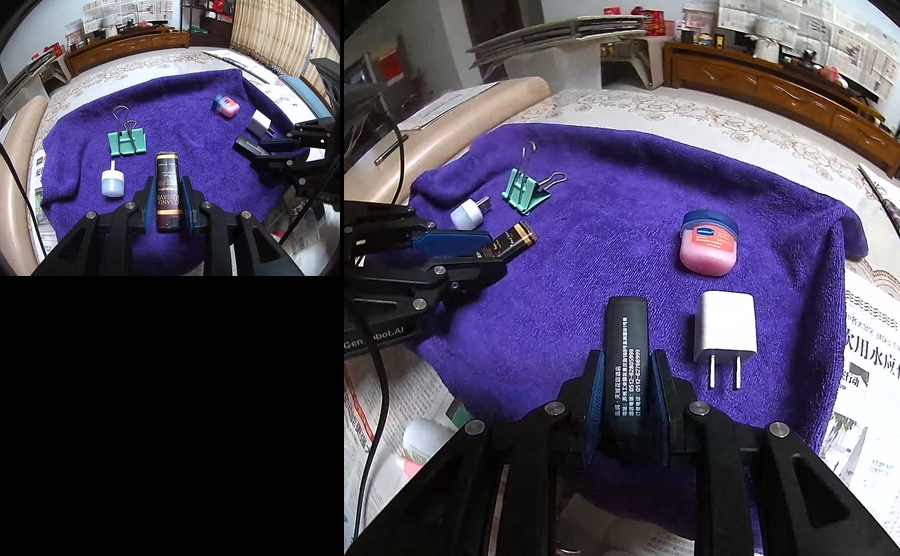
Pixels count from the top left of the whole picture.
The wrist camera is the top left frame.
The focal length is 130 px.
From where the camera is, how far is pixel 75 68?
119.3cm

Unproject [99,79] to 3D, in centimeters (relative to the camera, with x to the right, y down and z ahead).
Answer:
(-17.7, -17.6, 27.0)

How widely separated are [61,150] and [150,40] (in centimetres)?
195.3

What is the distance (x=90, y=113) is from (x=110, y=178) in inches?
4.19

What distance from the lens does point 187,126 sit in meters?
0.165

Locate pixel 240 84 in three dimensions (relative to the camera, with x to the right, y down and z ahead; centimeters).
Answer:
(13.6, -11.8, 19.6)

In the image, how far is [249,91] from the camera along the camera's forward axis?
0.625 feet

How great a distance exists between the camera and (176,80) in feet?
0.600

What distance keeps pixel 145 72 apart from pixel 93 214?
30.0cm

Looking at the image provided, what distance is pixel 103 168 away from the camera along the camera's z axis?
0.445 ft

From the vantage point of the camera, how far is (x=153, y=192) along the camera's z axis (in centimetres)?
10.5

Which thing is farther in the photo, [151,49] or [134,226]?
[151,49]

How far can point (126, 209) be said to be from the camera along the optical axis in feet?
0.245

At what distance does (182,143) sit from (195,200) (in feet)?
0.256

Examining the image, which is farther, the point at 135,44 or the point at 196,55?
the point at 135,44

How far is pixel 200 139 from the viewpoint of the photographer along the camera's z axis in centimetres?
15.6

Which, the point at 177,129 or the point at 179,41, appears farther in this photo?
the point at 179,41
